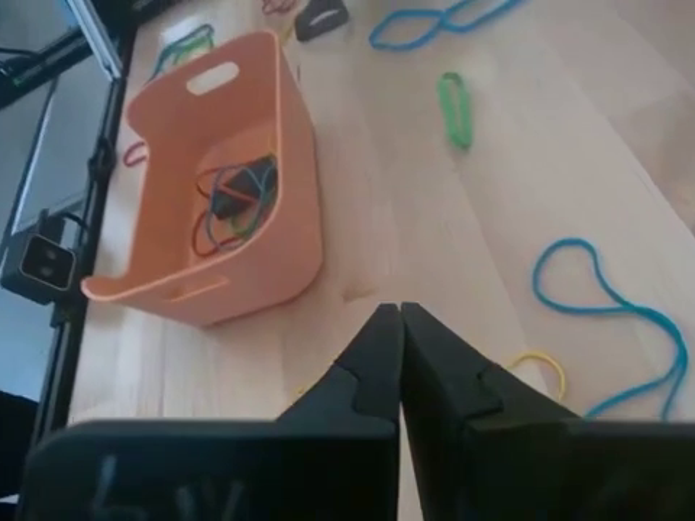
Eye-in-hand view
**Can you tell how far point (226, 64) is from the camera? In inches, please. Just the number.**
15.5

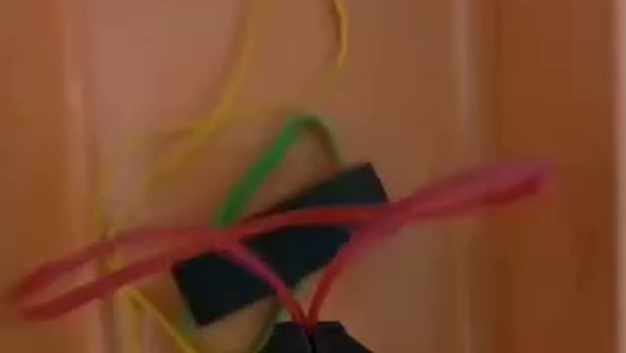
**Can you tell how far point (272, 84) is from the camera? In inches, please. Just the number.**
6.9

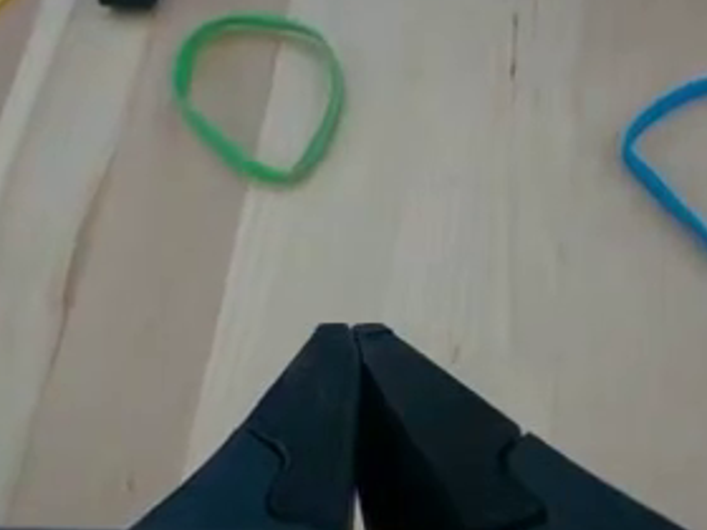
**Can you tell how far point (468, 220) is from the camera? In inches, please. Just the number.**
9.3

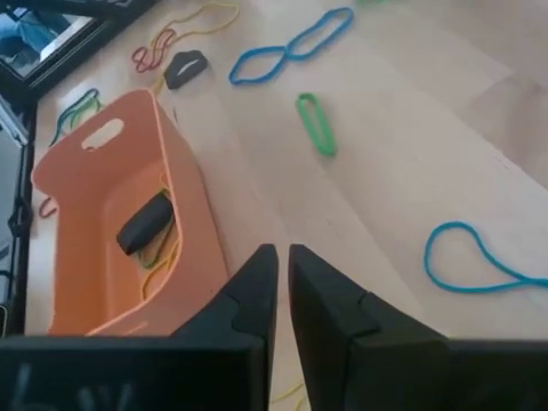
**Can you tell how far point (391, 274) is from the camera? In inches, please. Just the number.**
9.1

